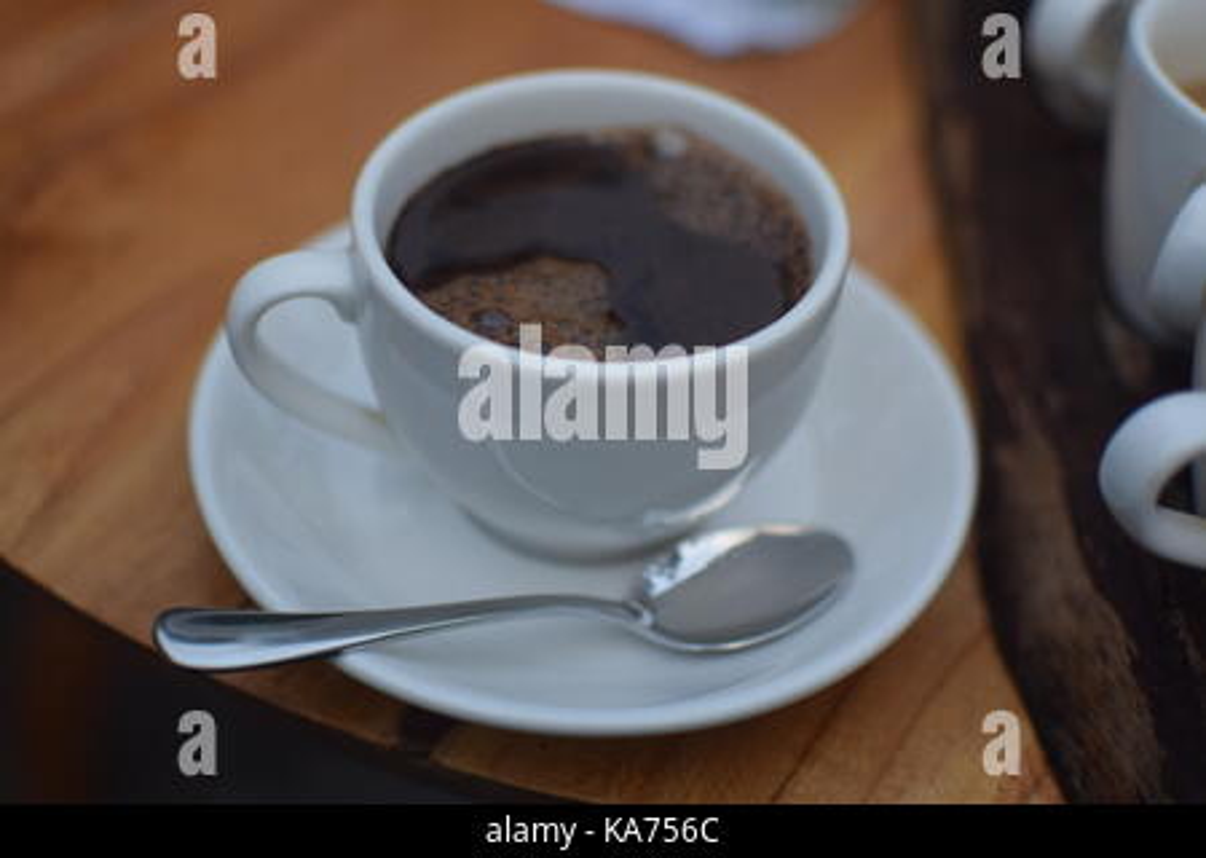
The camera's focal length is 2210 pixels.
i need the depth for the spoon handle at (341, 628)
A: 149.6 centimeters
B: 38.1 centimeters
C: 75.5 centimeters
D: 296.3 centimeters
B: 38.1 centimeters
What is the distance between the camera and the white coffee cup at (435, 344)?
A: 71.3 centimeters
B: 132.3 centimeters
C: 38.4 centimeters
C: 38.4 centimeters
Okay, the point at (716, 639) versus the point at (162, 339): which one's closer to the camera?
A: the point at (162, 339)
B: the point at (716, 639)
B: the point at (716, 639)
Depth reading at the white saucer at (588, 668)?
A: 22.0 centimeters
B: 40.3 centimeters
B: 40.3 centimeters
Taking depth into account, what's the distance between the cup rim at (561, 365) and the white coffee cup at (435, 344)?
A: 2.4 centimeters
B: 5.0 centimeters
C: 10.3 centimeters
A: 2.4 centimeters
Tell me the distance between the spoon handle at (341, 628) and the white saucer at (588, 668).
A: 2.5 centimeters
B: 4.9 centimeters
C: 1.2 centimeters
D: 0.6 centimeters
B: 4.9 centimeters
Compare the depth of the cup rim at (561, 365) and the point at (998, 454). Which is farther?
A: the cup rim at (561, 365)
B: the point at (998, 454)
B: the point at (998, 454)
